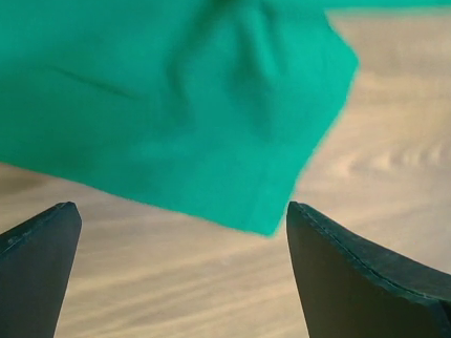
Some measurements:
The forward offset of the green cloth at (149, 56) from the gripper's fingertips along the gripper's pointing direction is 5.2 centimetres.
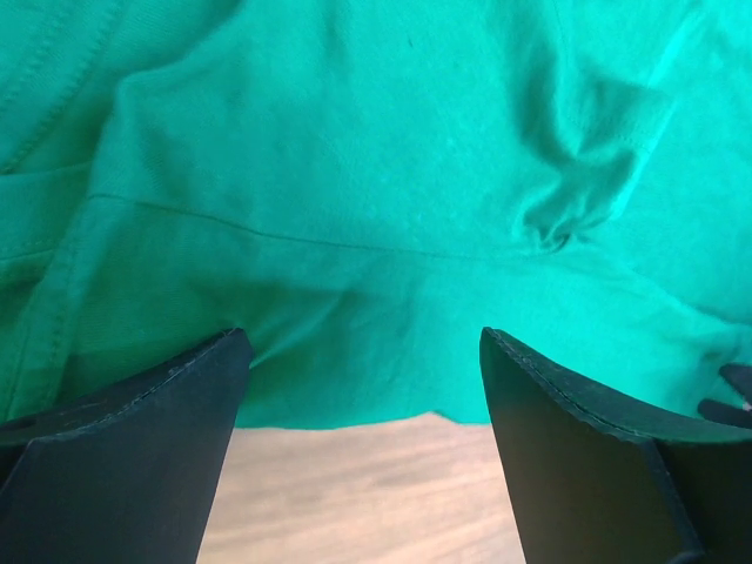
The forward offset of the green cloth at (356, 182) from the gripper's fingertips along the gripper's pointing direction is 4.3 centimetres.
